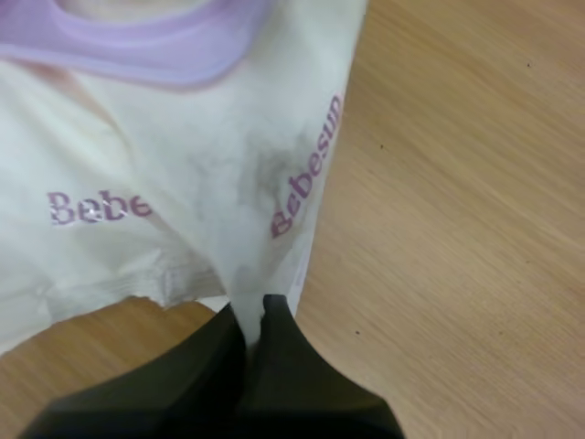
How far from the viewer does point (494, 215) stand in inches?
7.20

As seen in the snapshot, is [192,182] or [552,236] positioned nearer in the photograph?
[192,182]

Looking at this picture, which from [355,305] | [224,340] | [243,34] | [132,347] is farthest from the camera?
[243,34]

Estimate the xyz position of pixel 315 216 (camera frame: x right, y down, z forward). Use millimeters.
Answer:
(8, -1, 162)

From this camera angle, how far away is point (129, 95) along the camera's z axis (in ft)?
0.517

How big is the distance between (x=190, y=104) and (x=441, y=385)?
0.161m

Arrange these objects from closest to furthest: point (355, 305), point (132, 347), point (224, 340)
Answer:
point (224, 340), point (132, 347), point (355, 305)

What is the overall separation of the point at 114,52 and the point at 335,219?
0.129 m

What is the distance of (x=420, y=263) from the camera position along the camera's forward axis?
165 millimetres

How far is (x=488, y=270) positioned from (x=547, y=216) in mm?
53

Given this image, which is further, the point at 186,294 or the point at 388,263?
the point at 388,263

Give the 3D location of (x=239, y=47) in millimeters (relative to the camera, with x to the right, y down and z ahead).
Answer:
(-29, -82, 170)

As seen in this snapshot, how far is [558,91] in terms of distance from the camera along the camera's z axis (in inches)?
9.02

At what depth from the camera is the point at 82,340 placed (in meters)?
0.128

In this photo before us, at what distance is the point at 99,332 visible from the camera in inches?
5.14

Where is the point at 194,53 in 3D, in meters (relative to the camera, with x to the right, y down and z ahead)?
(-0.050, -0.079, 0.168)

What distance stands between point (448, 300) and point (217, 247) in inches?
4.13

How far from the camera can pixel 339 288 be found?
0.154 m

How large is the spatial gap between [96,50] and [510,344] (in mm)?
231

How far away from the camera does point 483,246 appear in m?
0.175

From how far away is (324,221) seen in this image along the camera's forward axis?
0.539ft

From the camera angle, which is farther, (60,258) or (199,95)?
(199,95)

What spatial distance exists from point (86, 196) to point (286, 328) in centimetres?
10.2
